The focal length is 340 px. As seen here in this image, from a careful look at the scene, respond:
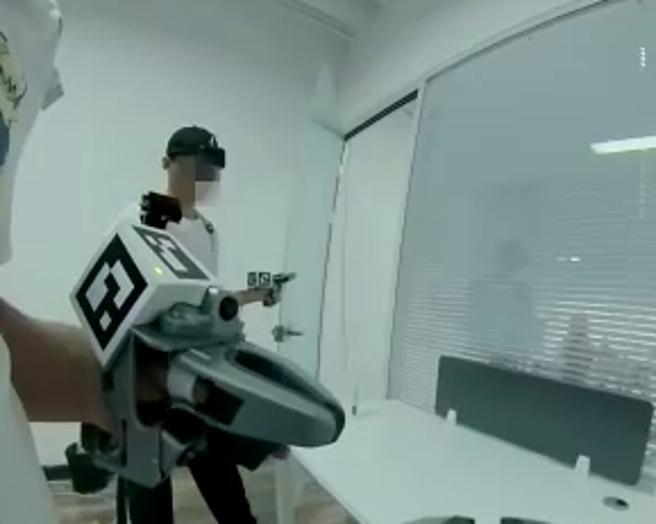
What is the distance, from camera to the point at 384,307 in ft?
5.579

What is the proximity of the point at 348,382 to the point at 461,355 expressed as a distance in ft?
3.039

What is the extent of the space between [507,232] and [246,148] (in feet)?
6.511

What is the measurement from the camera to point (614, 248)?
71.7cm

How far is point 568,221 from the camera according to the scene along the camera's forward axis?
0.868 metres

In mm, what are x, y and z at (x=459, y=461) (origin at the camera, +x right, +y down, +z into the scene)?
(326, 547, 791)

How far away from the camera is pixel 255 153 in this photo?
2563 millimetres

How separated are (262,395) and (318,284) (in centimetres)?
228.8

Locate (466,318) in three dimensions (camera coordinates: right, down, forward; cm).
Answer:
(49.0, 19.7, 117.3)

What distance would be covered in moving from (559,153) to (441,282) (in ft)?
2.169

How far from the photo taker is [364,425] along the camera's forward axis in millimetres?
1130

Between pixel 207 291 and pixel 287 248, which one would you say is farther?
pixel 287 248

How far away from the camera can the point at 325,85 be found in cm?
281.1

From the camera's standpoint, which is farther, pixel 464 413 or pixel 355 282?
pixel 355 282

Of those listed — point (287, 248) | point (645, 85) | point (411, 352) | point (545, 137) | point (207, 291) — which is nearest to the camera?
point (207, 291)

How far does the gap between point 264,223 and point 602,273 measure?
2.117 metres

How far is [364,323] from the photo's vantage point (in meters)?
1.861

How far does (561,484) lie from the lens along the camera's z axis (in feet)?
1.921

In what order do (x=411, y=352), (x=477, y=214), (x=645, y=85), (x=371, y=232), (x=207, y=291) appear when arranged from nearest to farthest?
1. (x=207, y=291)
2. (x=645, y=85)
3. (x=477, y=214)
4. (x=411, y=352)
5. (x=371, y=232)

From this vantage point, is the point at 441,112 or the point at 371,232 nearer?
the point at 441,112

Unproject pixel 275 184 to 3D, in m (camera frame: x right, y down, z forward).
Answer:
(-0.365, -0.526, 2.566)

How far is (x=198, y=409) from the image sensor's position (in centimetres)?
20.4

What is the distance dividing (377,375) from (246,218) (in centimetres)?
139.4
